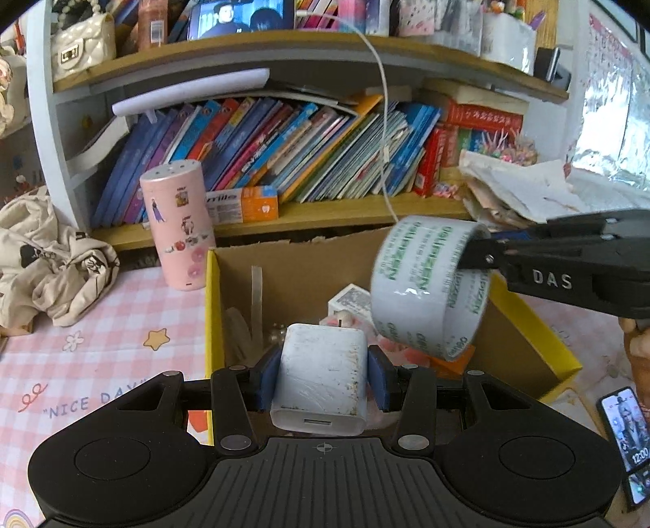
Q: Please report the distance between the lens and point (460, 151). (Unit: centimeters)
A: 52.3 cm.
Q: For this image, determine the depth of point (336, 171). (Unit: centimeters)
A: 50.4 cm.
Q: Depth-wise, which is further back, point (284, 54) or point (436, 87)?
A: Point (436, 87).
